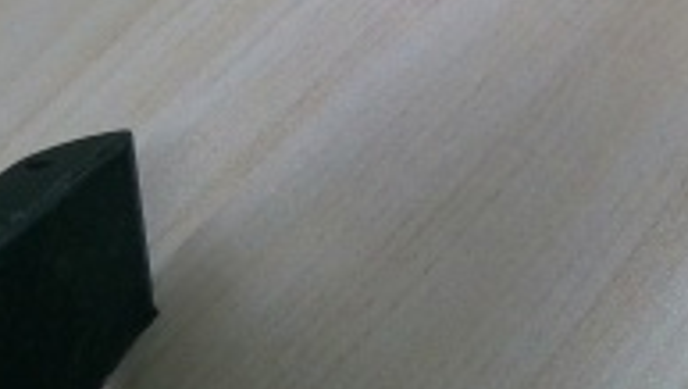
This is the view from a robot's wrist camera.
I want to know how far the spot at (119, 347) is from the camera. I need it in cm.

9 cm

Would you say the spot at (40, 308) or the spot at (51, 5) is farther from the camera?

The spot at (51, 5)

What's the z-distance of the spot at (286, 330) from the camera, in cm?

10 cm

